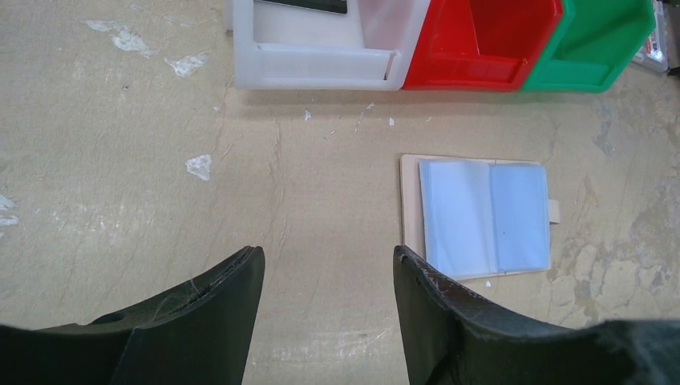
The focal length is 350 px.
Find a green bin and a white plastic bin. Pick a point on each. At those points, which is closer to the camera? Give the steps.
Green bin: pixel (605, 27), depth ≈ 31.9 cm
White plastic bin: pixel (305, 48), depth ≈ 21.2 cm
Depths: 21.2 < 31.9
Answer: white plastic bin
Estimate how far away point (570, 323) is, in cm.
33.2
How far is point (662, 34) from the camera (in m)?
0.429
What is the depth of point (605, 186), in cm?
37.5
